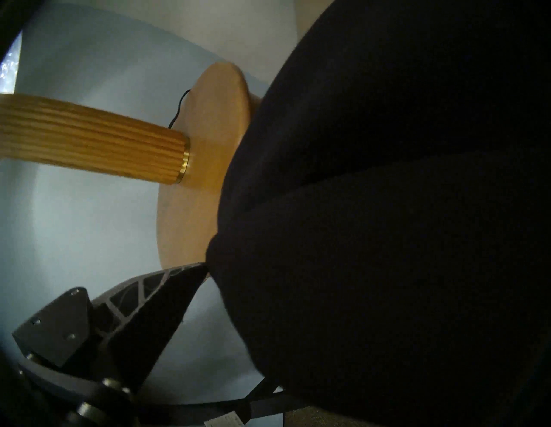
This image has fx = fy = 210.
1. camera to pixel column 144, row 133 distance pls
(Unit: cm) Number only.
36.5
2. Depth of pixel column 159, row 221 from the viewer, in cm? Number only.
56.5
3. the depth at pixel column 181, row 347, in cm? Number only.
69.0
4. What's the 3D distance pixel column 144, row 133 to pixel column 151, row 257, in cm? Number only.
48.3
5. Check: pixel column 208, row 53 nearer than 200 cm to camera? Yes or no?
Yes
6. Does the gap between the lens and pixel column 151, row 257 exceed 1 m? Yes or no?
No
